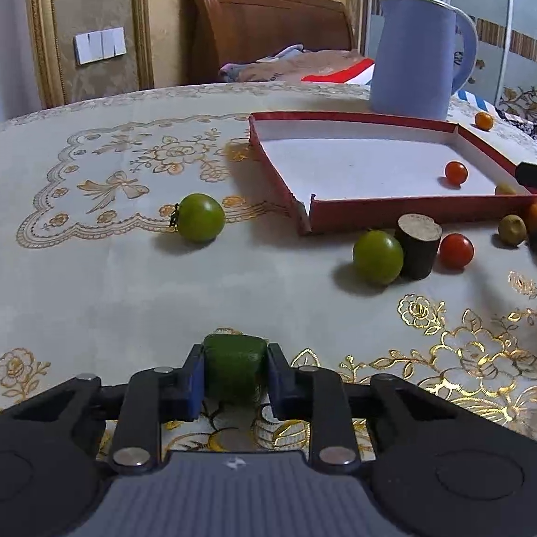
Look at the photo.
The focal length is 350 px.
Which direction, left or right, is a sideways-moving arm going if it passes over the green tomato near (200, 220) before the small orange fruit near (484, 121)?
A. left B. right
B
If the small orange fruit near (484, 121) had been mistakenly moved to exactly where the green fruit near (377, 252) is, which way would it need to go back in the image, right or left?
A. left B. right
B
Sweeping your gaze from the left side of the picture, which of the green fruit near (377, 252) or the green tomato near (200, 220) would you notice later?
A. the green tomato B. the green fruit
B
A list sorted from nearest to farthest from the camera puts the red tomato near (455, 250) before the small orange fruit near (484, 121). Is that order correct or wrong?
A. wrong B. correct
B
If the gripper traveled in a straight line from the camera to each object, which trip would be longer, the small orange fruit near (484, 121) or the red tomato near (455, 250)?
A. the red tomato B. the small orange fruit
B
